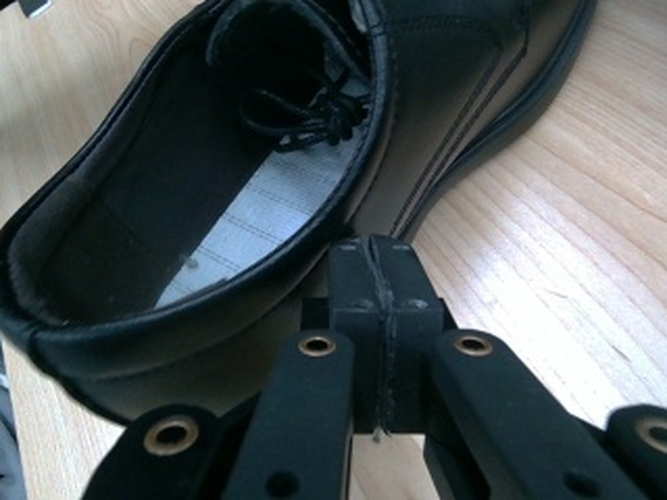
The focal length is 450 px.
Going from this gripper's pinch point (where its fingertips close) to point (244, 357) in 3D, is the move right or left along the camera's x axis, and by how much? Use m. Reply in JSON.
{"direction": "left", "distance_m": 0.029}

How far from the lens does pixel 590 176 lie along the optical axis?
16.9 centimetres

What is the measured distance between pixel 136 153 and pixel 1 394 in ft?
0.586

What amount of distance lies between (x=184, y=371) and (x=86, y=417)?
11.5 cm

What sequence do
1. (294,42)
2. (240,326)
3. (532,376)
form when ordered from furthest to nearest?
1. (294,42)
2. (240,326)
3. (532,376)

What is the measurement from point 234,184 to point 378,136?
0.380ft

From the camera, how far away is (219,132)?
19.1 cm

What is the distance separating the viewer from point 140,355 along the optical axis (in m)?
0.088

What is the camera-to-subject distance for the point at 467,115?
152 millimetres

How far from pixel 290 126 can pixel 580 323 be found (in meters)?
0.143

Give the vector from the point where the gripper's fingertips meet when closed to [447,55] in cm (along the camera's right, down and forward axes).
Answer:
(2.3, -5.9, 0.9)

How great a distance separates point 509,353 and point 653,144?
0.477ft

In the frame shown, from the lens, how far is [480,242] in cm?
16.9

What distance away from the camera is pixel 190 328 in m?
0.088

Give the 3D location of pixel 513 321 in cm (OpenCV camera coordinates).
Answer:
(6.1, 2.4, 15.4)

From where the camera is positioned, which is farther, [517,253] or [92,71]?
[92,71]

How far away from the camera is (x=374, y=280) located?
0.290ft

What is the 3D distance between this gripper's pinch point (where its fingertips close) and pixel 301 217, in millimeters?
89

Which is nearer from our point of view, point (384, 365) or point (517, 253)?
point (384, 365)

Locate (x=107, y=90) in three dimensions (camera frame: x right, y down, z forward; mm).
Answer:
(-138, -97, 274)

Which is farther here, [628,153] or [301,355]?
[628,153]

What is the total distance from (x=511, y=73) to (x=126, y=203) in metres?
0.148

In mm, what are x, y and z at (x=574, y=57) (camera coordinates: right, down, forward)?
(102, -82, 191)

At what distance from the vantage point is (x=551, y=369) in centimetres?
14.5

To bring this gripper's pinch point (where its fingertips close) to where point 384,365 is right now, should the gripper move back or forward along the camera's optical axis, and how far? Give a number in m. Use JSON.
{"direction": "back", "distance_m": 0.033}

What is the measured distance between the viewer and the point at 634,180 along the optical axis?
0.164 m

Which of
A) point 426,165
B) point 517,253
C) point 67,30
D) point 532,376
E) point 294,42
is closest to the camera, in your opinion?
point 532,376
